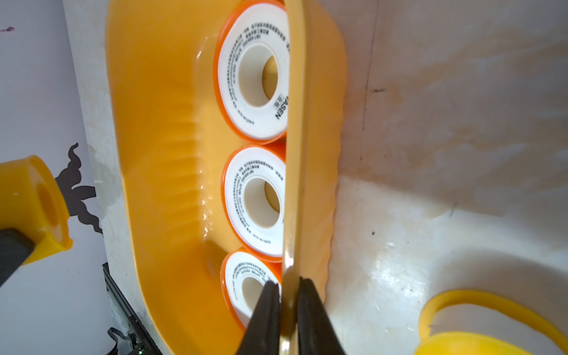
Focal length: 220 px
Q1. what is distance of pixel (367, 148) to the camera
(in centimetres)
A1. 12.0 cm.

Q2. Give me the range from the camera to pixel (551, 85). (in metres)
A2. 0.075 m.

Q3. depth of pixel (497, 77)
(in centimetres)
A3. 8.3 cm.

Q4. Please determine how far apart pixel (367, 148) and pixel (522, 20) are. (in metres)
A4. 0.071 m.

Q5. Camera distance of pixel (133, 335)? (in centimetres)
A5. 52.5 cm.

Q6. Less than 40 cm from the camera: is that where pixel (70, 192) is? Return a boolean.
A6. False

